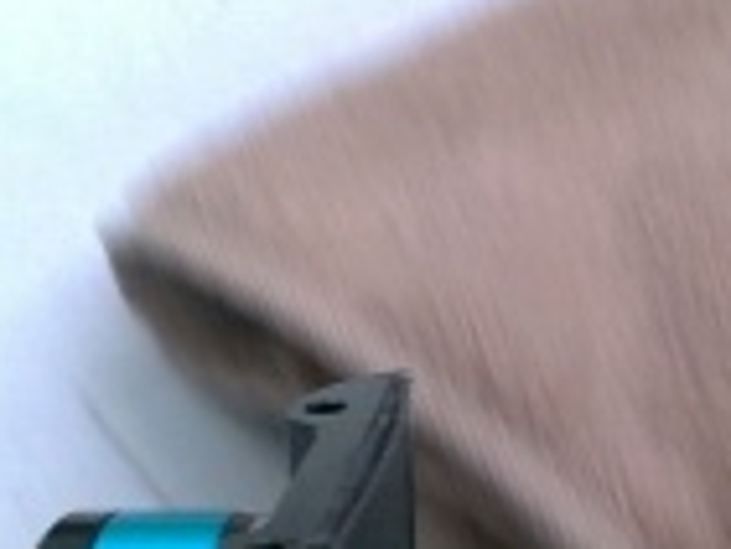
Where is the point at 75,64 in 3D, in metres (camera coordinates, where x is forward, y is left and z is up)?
(0.219, 0.051, 0.037)

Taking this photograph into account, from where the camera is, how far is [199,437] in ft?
0.560

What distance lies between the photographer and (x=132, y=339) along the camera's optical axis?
0.181 m

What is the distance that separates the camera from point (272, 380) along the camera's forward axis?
165 millimetres

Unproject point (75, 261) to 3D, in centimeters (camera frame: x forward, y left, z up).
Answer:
(19.0, 4.5, 0.1)

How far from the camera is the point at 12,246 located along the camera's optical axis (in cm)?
19.1

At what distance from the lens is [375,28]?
235mm

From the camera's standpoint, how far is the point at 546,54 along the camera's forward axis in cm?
19.9

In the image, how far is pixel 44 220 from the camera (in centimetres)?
19.5

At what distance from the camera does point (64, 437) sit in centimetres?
16.9

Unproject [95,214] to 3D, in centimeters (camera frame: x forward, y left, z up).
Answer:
(19.7, 4.3, 0.9)

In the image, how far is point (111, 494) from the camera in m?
0.164
